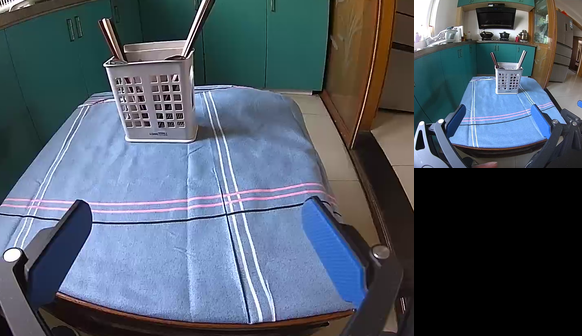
camera to the surface at x=193, y=233 distance pls
Report lengths in centimetres. -> 30.8 centimeters
Is the surface at x=198, y=209 set back farther from the camera than the surface at x=92, y=62? Reply YES or NO. -> NO
How far from the camera would you say the surface at x=219, y=102 is, in centimetres? -> 54.1 centimeters
What's the depth to the surface at x=169, y=17, in centimetres? -> 139.7 centimeters
